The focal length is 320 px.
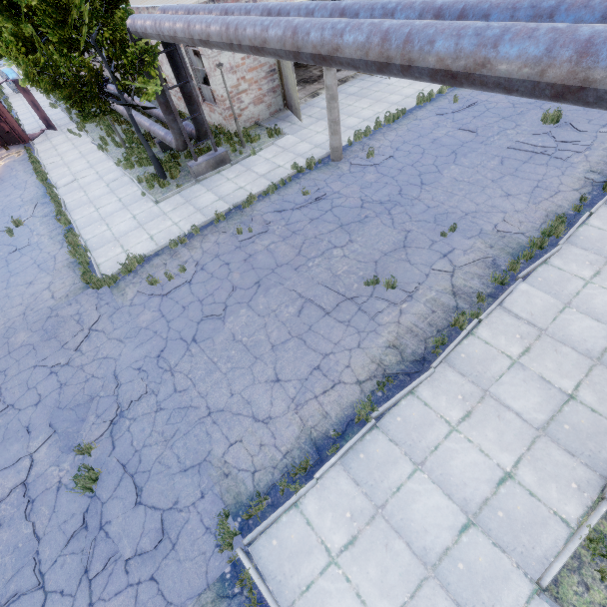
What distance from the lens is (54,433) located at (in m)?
7.15

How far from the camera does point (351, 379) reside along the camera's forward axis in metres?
6.82

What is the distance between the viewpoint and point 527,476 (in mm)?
5239

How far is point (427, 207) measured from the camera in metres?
10.1

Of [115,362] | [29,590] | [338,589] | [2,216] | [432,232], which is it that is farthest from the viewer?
[2,216]

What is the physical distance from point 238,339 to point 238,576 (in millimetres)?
4539

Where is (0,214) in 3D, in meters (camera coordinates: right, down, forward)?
(-14.16, -4.18, 14.93)

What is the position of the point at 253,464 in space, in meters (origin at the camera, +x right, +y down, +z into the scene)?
(-0.95, 3.05, 6.05)

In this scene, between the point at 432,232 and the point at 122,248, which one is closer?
the point at 432,232

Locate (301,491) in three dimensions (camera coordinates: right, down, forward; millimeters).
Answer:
(-43, 3241, 5505)

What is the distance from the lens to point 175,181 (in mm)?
14163

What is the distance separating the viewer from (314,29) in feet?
15.6

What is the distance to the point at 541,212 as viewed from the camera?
9.05 meters

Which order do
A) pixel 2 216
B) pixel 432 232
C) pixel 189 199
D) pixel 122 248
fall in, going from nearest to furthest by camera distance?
pixel 432 232
pixel 122 248
pixel 189 199
pixel 2 216

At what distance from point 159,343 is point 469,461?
739 cm

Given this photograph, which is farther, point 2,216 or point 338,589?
point 2,216

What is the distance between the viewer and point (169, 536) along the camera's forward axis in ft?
18.1

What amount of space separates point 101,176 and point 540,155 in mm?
18822

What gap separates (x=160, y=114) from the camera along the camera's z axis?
54.7 feet

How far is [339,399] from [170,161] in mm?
14257

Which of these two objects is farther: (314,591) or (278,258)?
(278,258)

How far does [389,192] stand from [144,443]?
33.4 feet

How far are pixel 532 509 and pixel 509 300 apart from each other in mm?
4225
